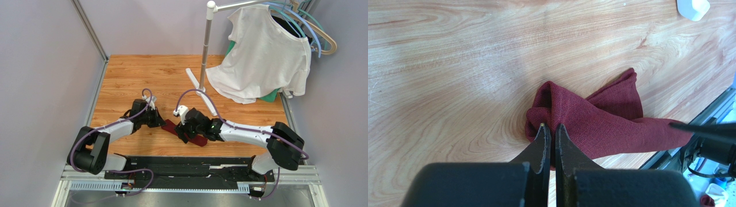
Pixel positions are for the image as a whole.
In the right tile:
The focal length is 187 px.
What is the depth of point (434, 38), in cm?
11.0
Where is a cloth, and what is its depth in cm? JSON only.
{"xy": [601, 121], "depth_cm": 17.7}
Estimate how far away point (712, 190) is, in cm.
66.7
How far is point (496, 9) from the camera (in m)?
0.126
